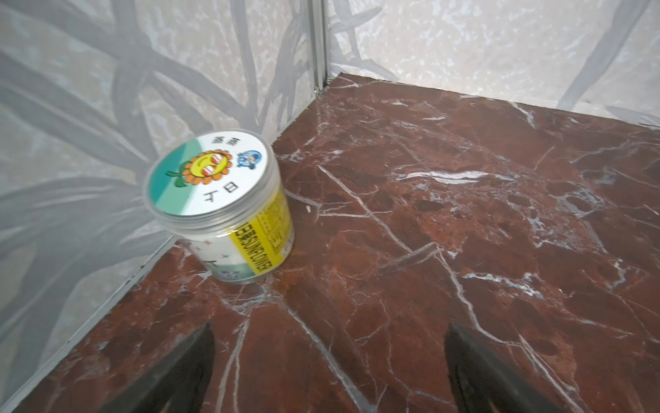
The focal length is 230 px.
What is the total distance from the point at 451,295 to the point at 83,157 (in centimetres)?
32.0

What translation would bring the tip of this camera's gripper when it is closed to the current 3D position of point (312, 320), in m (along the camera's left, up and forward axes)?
(0.012, -0.030, 0.078)

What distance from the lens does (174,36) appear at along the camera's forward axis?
228 millimetres

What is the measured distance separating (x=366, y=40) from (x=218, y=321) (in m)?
0.433

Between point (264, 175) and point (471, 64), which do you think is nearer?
point (264, 175)

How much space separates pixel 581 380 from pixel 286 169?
0.934 ft

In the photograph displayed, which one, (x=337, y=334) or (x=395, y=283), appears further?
(x=395, y=283)

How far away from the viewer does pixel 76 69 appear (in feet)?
0.580

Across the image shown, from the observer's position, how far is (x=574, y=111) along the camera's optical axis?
33.1 centimetres

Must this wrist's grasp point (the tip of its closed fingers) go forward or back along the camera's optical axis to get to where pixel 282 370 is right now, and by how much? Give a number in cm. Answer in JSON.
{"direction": "forward", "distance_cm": 6.0}

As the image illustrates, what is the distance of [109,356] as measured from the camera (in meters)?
0.166

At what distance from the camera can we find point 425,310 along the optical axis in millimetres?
173

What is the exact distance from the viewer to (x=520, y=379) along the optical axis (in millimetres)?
65

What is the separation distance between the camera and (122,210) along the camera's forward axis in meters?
0.231

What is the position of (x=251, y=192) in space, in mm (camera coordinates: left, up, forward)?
(46, 7, 139)

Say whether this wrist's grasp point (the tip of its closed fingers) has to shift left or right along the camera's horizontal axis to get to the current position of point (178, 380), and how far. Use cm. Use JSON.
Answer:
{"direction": "left", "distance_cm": 4.8}

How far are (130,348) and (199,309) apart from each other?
0.050 m

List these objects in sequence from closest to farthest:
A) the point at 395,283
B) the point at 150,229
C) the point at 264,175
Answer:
the point at 264,175 → the point at 395,283 → the point at 150,229

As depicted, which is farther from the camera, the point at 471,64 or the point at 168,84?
the point at 471,64

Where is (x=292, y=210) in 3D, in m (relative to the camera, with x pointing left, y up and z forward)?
(0.037, -0.005, 0.239)

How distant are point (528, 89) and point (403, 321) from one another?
37.9 centimetres

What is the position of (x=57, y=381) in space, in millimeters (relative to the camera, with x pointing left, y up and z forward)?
(186, -113, 158)

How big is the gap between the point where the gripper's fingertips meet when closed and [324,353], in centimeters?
8.0

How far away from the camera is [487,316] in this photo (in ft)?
0.553

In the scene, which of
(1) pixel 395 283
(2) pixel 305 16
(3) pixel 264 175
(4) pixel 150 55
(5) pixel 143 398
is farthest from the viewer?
(2) pixel 305 16

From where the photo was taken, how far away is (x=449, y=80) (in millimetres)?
375

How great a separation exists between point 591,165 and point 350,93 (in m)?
0.311
